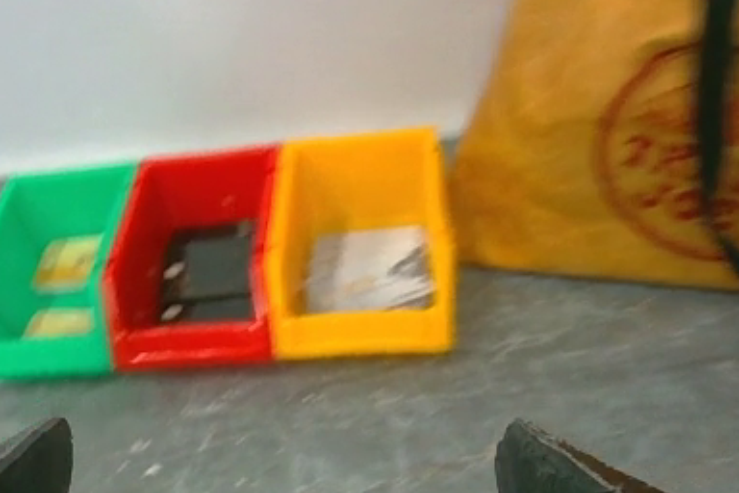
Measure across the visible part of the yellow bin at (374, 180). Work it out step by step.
Physical size ≈ 12.4 cm
Opposite edges: (266, 251), (451, 238)
Size in the image = sqrt((451 - 266)^2 + (251 - 238)^2) = 185 px
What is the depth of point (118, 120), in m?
0.76
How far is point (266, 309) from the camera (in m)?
0.51
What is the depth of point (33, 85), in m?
0.74
